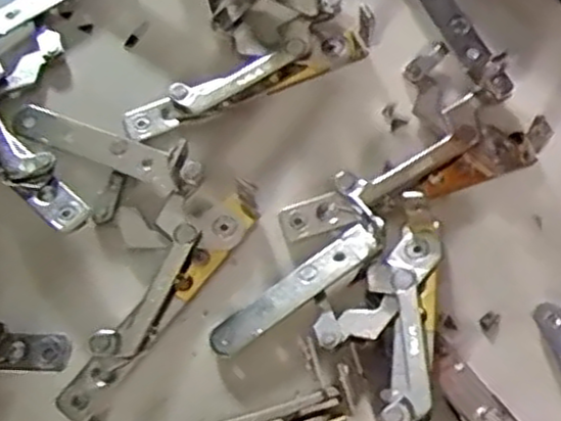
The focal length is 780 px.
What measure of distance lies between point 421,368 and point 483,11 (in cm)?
21.0

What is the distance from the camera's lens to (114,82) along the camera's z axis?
44.5 cm

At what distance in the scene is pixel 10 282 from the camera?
0.404m

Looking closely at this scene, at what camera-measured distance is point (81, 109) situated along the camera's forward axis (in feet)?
1.425

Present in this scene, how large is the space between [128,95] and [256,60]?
2.97 inches

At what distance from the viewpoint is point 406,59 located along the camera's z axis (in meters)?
0.448

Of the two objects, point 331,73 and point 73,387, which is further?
point 331,73

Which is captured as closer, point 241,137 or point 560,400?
point 560,400

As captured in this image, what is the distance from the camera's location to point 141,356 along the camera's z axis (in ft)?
1.306

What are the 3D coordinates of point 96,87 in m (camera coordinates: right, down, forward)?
(-0.105, -0.070, 0.444)

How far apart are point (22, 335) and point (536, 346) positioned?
0.854 feet

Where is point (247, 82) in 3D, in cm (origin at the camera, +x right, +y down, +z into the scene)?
(-1.8, -7.1, 43.0)

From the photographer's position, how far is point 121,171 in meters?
0.420

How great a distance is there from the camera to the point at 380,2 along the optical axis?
1.497 feet

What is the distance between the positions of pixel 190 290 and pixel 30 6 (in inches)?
7.63

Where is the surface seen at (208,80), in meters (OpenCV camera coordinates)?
(-0.040, -0.073, 0.435)

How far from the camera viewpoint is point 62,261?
40.9cm

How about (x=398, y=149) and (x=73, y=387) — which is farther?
(x=398, y=149)

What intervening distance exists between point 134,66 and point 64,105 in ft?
0.150

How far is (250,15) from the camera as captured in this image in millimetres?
452

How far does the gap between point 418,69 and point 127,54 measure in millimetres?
168
